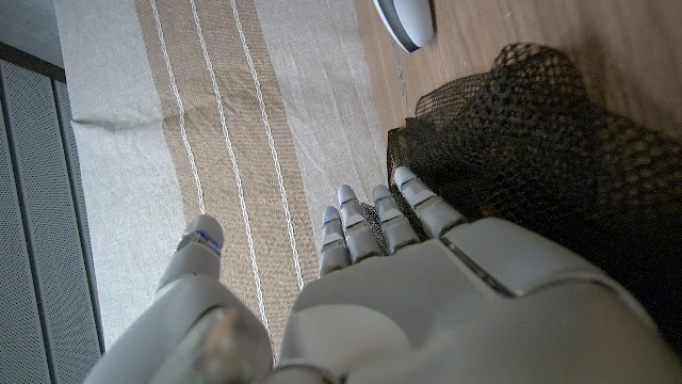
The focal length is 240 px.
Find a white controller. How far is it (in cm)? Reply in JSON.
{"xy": [405, 19], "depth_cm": 19.3}
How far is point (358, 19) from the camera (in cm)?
59.5
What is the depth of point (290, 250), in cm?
59.1
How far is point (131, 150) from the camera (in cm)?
63.6
